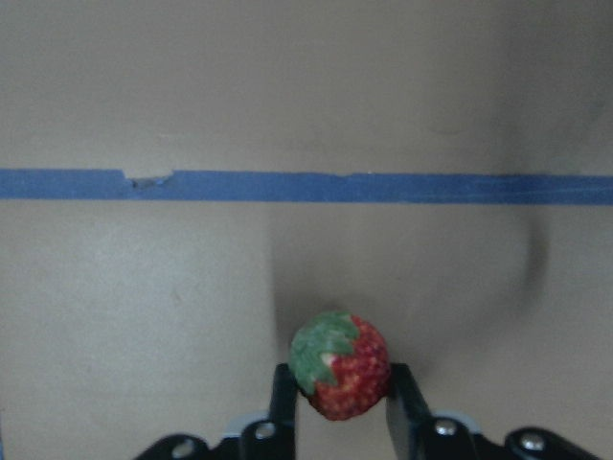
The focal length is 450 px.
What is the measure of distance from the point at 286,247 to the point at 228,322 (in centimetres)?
3.3

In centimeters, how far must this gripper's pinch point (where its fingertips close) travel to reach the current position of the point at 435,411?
3.5

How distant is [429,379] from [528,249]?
0.187ft

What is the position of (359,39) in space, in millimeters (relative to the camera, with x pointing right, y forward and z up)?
(16, 139, 60)

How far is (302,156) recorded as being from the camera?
145 mm

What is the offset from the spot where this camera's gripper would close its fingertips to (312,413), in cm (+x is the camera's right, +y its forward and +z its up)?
(-1.0, 0.0, -0.8)

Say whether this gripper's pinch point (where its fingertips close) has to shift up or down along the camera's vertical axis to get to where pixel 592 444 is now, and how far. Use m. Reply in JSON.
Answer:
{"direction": "down", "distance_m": 0.022}

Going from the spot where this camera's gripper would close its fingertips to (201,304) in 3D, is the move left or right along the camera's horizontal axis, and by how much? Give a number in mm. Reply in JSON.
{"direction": "left", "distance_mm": 48}

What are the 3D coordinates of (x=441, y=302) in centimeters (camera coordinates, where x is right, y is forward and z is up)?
(4.6, 15.4, -2.4)

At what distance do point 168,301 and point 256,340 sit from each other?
33 millimetres

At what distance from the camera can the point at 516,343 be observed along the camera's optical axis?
15.7cm

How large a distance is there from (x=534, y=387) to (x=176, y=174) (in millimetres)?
146

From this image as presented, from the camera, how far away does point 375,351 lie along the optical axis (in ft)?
0.45

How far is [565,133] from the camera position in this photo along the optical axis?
145 mm

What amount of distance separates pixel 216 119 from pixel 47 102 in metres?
0.05

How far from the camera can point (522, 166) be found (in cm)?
14.7

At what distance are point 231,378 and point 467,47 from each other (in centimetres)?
13.6

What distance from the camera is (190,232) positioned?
0.15 metres

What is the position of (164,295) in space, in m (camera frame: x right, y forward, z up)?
(-0.049, 0.151, -0.022)

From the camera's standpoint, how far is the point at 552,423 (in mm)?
163

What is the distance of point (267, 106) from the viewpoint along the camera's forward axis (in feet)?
0.47

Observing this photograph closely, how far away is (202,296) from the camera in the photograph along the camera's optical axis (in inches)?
5.97

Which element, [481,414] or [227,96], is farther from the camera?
[481,414]
